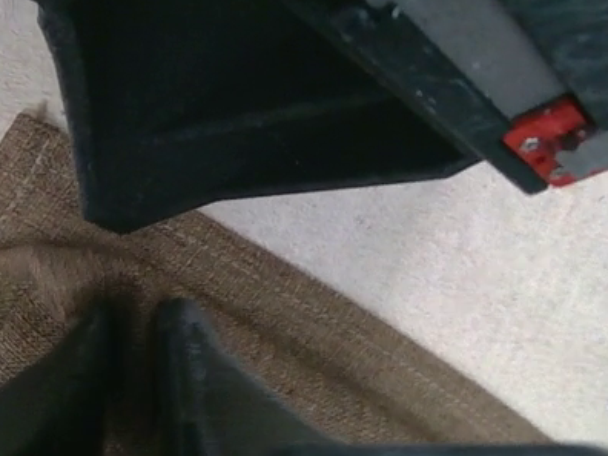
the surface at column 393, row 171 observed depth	10.3cm
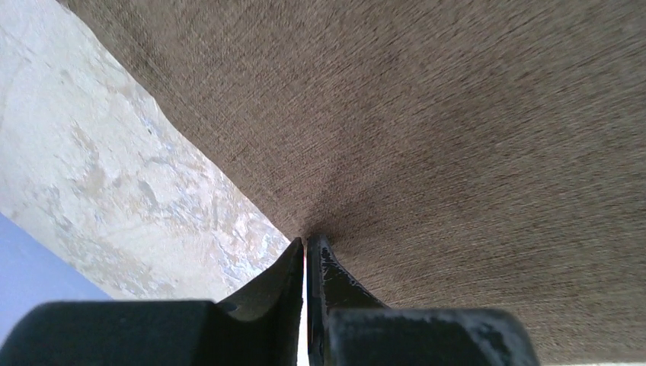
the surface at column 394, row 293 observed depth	15.6cm
